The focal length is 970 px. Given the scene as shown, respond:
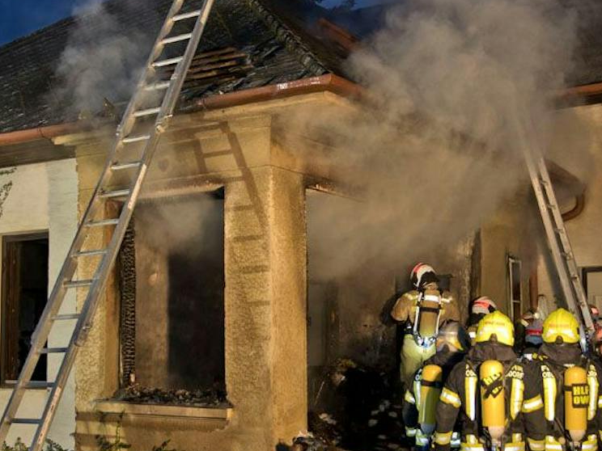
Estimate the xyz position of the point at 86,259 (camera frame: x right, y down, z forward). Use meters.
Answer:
(-1.92, 0.31, 8.84)

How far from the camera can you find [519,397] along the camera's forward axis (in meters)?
6.01

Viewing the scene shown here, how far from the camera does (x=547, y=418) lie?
6.15 m

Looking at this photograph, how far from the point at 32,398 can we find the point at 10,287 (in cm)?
120

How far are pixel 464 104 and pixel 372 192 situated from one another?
1279 mm

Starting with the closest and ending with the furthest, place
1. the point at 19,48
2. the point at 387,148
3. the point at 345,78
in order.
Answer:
the point at 345,78 → the point at 387,148 → the point at 19,48

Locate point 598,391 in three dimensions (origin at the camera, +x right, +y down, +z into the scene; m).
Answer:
(1.97, 1.10, 6.30)

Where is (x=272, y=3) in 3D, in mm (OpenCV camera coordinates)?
(-281, -2216, 9782)

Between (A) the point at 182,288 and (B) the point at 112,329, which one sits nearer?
(B) the point at 112,329

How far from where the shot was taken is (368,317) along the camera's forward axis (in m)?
11.5

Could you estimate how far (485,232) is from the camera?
1090 centimetres

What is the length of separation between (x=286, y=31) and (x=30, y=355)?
365 centimetres

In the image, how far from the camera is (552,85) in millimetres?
10737

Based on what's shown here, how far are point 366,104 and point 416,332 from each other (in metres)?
2.05

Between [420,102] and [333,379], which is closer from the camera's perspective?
[420,102]

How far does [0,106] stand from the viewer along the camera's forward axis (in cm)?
1037

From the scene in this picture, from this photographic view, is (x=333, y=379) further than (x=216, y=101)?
Yes

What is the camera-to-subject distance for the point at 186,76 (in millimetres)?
8356

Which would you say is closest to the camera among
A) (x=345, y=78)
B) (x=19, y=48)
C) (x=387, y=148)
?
(x=345, y=78)

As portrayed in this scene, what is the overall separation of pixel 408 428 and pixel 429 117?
2970 millimetres

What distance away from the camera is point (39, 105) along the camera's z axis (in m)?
9.75

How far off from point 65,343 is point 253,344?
2.03 meters

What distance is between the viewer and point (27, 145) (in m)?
9.08
